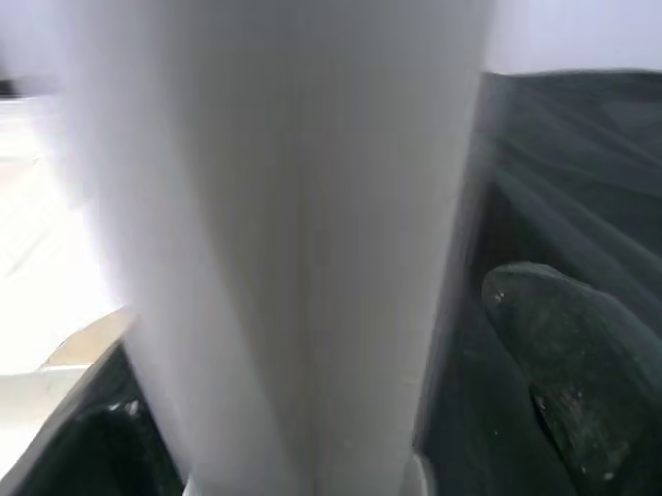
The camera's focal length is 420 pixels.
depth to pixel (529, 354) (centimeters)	7.6
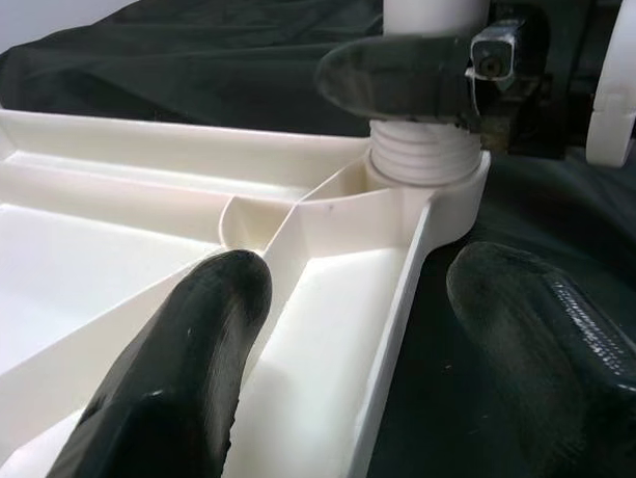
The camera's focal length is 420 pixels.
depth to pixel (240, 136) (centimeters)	21.8
